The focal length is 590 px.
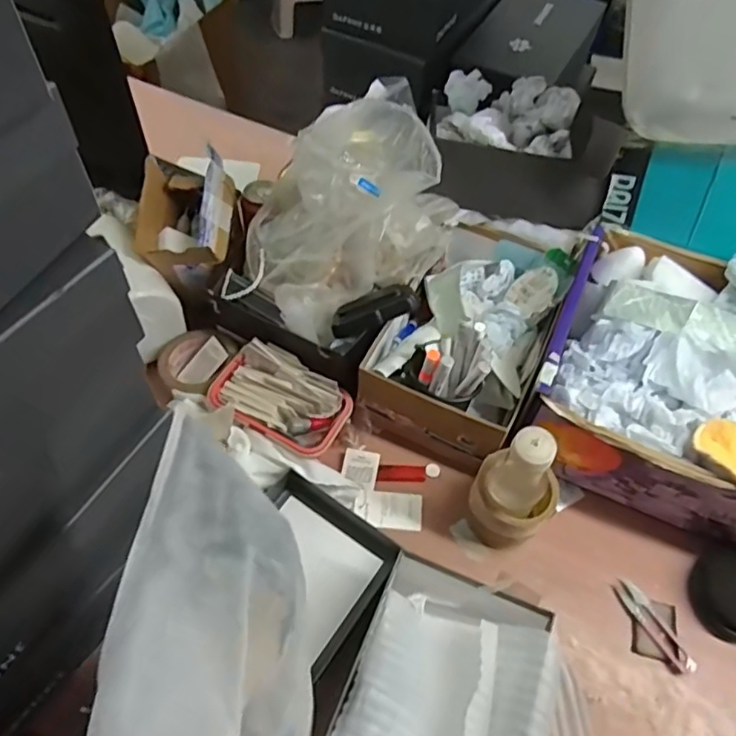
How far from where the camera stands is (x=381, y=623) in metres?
0.550

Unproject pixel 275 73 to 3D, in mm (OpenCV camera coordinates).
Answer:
(-339, -1078, 2166)

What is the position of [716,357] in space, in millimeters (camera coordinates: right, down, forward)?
(374, -12, 635)

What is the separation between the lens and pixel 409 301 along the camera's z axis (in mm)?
697

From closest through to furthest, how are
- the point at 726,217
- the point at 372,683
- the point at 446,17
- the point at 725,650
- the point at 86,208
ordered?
the point at 86,208, the point at 372,683, the point at 725,650, the point at 726,217, the point at 446,17

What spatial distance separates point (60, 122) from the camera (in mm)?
330

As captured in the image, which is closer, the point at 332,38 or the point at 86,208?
the point at 86,208

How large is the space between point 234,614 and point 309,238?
1.562 ft

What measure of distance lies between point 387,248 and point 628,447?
1.190ft

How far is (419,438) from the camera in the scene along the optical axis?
0.715m

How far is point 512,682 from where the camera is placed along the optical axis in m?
0.536

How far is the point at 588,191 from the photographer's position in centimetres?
75.5

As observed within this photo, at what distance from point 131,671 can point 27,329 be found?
0.208 metres

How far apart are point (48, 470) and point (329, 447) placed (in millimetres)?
340

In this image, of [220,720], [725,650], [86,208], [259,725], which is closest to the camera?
[220,720]

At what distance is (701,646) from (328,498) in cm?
42.4

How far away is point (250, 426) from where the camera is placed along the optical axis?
0.700 metres

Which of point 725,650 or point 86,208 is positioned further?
point 725,650

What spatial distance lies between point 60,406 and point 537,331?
0.570m

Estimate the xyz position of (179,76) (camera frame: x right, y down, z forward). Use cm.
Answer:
(-53.8, -83.2, 168.4)

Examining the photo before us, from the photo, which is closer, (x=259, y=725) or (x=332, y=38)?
(x=259, y=725)

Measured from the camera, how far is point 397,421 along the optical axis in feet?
2.356

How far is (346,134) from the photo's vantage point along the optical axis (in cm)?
72.6
